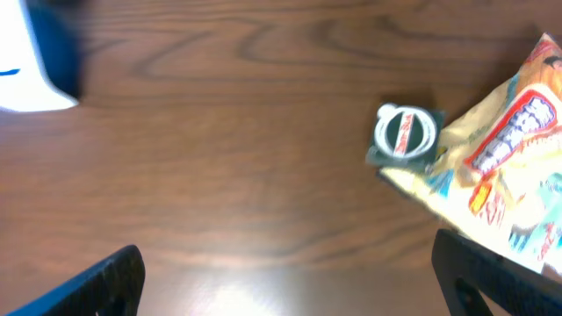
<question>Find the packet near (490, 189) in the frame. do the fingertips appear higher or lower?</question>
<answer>lower</answer>
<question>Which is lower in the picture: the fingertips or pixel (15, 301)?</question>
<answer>pixel (15, 301)</answer>
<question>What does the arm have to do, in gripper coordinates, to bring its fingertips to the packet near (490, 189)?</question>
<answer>right: 189 millimetres / down: 60 millimetres / forward: 148 millimetres</answer>
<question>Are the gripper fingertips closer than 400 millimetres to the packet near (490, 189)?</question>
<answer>yes</answer>
